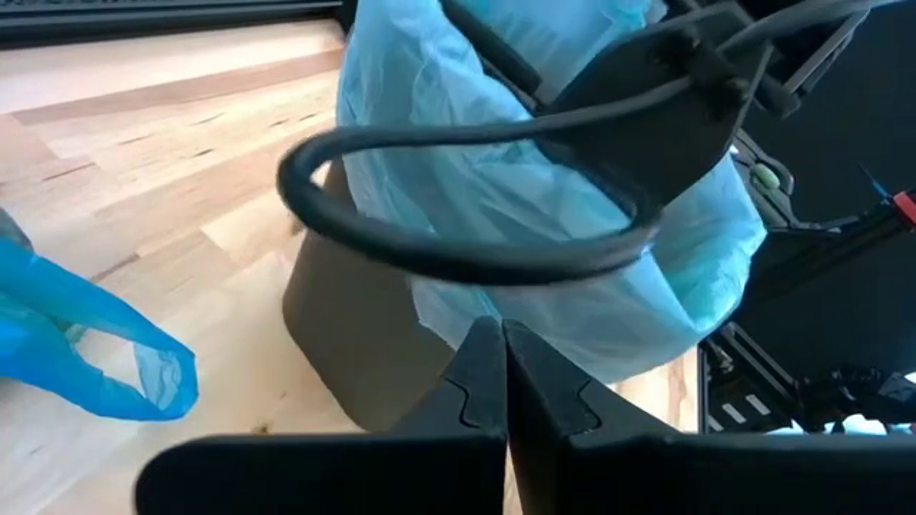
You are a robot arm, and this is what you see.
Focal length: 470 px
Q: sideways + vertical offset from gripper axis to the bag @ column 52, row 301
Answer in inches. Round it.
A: left by 7in, down by 1in
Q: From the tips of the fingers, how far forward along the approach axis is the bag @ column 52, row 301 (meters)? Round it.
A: 0.08m
